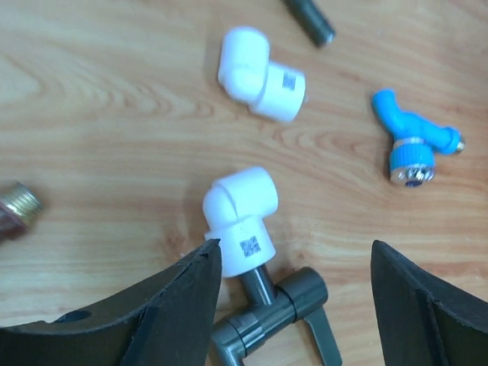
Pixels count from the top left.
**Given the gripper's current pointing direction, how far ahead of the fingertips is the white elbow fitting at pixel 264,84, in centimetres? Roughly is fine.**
14

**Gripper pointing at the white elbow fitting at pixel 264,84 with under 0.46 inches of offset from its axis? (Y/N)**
N

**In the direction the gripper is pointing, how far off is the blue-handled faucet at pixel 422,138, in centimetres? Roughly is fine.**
17

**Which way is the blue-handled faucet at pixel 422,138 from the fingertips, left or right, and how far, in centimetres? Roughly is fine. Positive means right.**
11

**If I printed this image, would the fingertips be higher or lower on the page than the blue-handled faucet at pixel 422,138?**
lower

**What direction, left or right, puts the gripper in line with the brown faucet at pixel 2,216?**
left

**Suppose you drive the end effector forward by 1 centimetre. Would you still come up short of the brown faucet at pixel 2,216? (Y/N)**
Y

